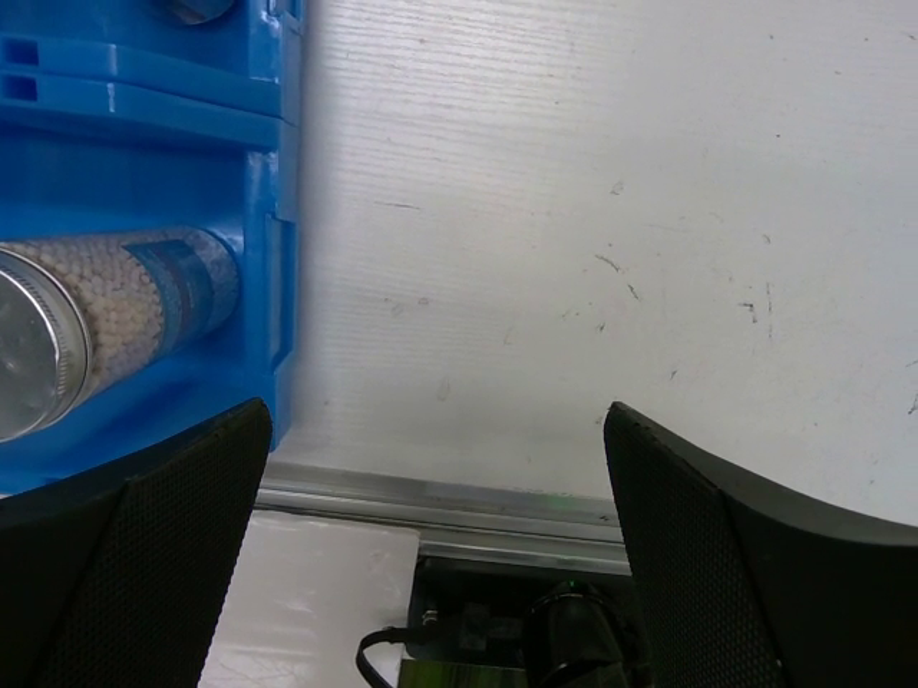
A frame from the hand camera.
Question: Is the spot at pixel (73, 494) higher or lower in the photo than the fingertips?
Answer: lower

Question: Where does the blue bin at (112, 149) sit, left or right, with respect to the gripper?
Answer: left

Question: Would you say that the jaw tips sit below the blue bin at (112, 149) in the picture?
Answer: yes

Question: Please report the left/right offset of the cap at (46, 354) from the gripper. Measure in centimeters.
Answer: 11.1 cm left

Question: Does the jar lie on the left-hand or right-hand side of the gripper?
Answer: left

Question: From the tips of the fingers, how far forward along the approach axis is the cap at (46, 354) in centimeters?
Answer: 1.7 cm

